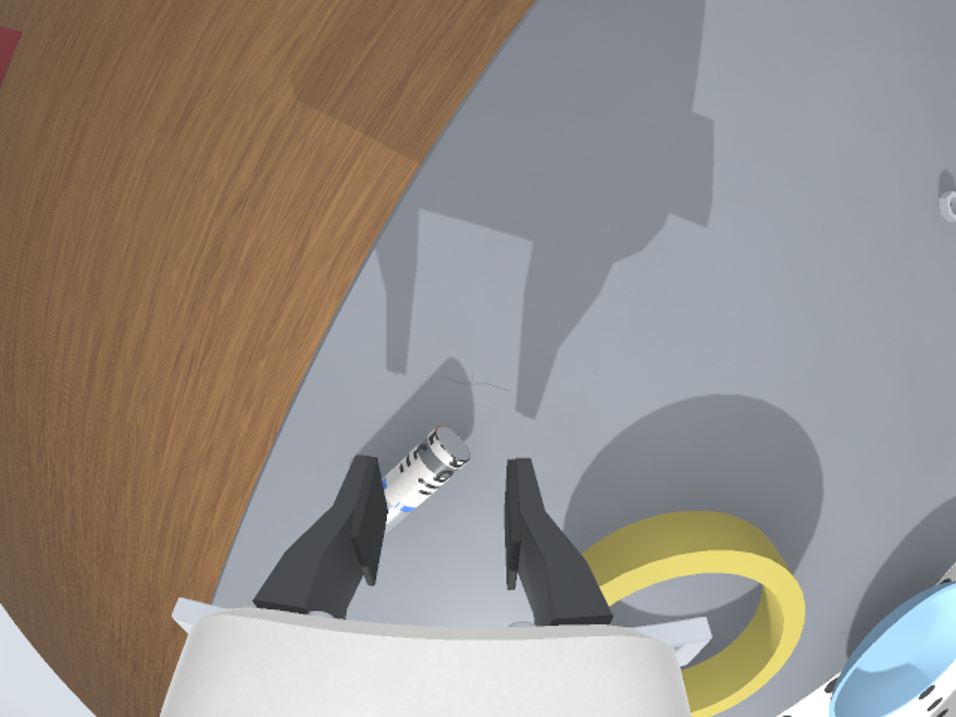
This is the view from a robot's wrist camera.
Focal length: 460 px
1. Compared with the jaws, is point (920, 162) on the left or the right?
right
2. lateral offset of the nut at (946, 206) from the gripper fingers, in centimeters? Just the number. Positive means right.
17.3
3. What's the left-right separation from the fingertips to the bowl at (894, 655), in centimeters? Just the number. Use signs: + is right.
21.7
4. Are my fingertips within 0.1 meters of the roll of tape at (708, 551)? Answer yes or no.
Yes
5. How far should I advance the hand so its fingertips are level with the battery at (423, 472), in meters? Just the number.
0.009
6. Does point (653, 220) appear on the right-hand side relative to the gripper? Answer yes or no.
Yes
